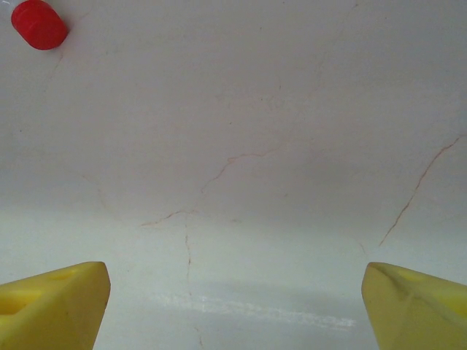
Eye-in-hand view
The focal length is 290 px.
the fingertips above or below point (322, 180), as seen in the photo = Below.
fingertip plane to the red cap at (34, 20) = 15.6 cm.
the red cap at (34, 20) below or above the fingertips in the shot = Above.
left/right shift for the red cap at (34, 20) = 14.1 cm to the left.
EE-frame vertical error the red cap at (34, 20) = 8.0 cm up.
